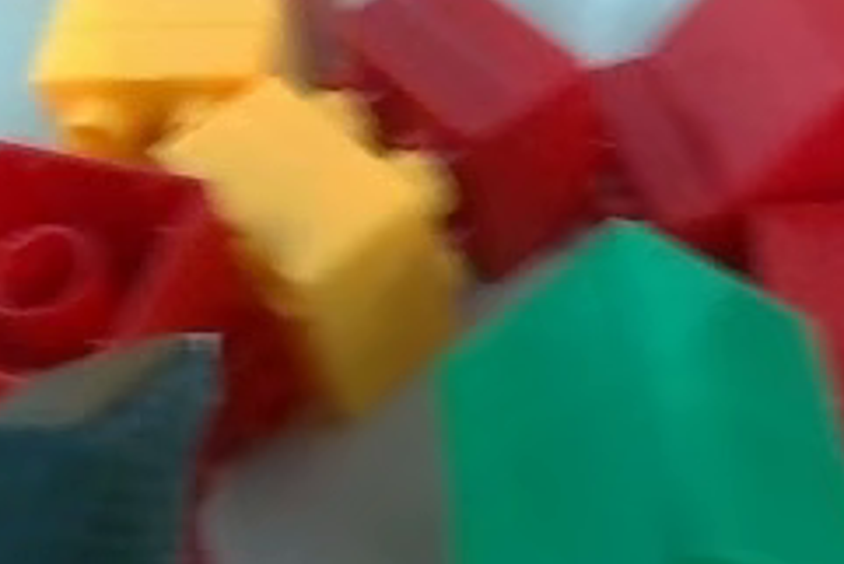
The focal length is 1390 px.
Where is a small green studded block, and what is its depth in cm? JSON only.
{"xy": [667, 558], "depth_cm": 11.5}
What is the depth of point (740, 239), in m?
0.170
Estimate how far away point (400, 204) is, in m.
0.157
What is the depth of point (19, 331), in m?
0.142
